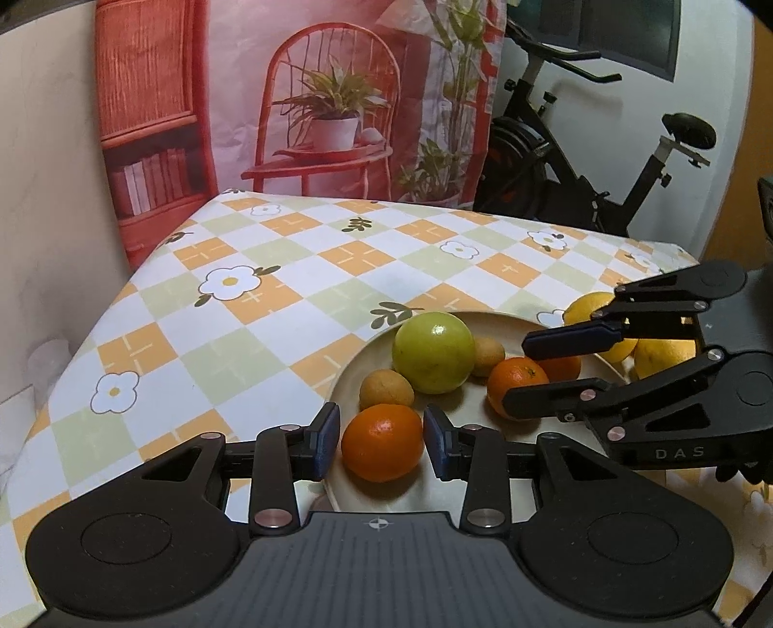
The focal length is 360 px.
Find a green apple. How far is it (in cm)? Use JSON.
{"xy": [432, 352], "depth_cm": 18.9}
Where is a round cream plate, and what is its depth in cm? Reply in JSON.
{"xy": [348, 381], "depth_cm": 19.5}
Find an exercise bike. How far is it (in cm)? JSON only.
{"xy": [551, 148], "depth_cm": 115.4}
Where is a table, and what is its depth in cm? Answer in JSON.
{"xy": [299, 270], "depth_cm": 32.4}
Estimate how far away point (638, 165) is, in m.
1.097
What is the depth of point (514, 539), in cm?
5.4
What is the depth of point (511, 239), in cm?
42.7
